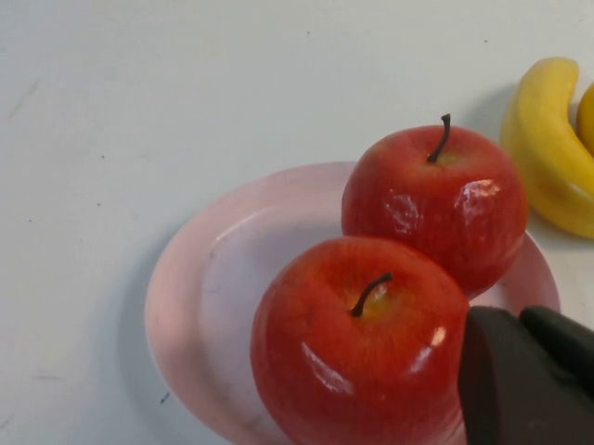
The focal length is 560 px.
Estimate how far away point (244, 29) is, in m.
0.529
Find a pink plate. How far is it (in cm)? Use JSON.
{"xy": [215, 269], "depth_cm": 29.4}
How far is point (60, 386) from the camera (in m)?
0.251
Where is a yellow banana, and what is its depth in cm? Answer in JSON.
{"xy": [553, 161], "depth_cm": 29.2}
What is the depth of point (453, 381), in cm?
17.0
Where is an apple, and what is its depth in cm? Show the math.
Location: (438, 189)
Opposite edges: (362, 156), (522, 240)
Size in the image = √((522 - 362)² + (240 - 156)²) = 181 px
Real size ≈ 7.5 cm
Depth = focal length · real size / size in the image = 560 · 7.5 / 181 = 23.2 cm
